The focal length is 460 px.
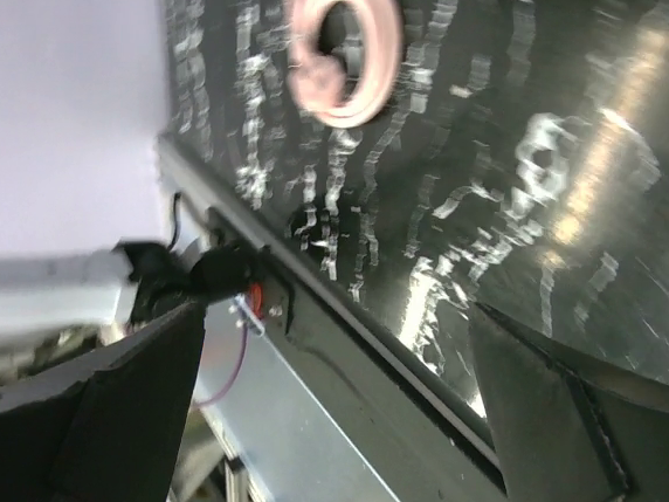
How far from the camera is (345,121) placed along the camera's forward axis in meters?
0.328

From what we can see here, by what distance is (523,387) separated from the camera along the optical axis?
0.104 m

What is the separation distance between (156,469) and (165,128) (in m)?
0.696

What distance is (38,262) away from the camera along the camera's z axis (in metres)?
0.411

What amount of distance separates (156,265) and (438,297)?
0.974 feet

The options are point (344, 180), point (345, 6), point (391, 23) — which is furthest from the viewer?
point (344, 180)

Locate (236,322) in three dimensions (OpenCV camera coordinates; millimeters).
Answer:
(-137, 100, 647)

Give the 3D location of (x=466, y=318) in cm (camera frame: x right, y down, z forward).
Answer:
(8.8, 4.5, 30.4)

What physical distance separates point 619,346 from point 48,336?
2.738ft

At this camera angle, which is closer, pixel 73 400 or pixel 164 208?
pixel 73 400

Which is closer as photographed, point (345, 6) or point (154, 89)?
point (345, 6)

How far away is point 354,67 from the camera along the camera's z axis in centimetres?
32.5

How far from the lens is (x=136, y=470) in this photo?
101mm

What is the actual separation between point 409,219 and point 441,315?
0.071 metres

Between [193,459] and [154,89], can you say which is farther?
[193,459]

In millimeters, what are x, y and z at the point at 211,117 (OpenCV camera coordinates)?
(-145, -157, 541)

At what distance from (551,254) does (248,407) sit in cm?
59.0

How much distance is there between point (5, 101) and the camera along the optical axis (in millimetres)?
584

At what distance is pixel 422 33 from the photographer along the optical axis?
0.888 ft

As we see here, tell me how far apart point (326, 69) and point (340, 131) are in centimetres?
5.0

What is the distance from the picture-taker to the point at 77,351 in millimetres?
1380

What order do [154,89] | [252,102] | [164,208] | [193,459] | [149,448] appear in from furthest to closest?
1. [193,459]
2. [164,208]
3. [154,89]
4. [252,102]
5. [149,448]

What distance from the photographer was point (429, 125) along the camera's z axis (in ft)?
0.936
